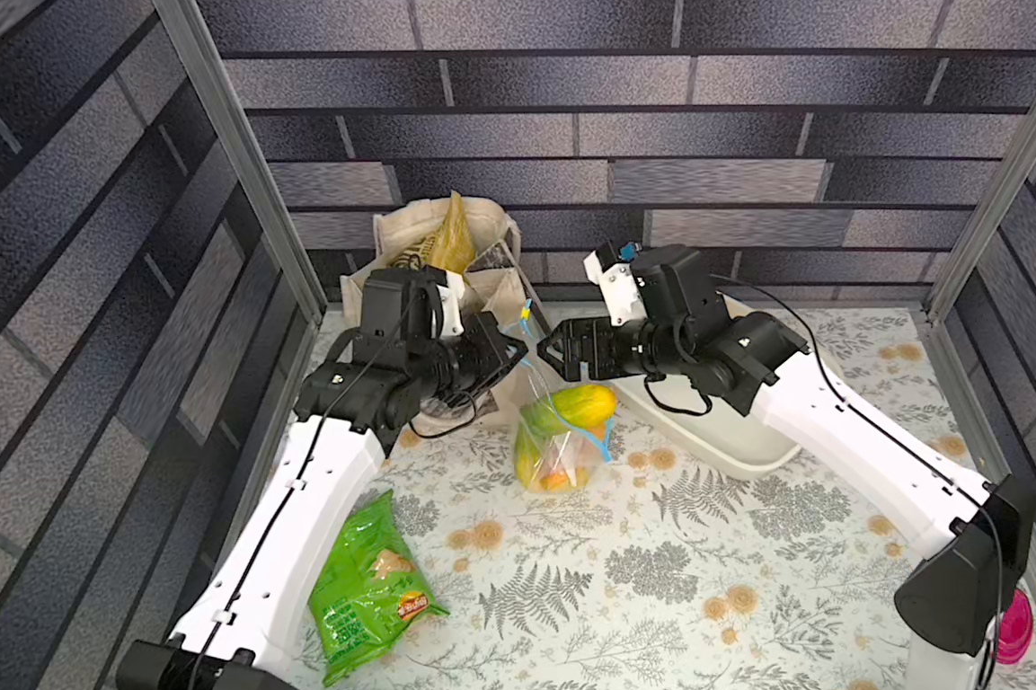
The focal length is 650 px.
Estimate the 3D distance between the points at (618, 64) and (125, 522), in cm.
86.5
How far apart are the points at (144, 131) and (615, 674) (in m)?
0.896
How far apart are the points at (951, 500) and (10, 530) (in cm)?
82.8
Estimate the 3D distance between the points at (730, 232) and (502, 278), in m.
0.480
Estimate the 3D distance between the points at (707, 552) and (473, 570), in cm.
33.1
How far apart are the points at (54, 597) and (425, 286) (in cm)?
51.8
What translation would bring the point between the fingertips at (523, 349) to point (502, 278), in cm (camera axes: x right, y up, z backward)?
-3.8, 9.5, -9.6
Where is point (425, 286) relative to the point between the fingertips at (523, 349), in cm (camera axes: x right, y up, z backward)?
-6.8, 5.2, 18.2
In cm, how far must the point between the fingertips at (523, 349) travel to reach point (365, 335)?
22.8
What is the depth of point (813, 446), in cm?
54.4
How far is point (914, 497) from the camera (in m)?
0.486
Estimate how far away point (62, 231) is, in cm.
67.5
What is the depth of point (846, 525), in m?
0.955
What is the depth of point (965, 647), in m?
0.497
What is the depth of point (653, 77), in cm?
94.4
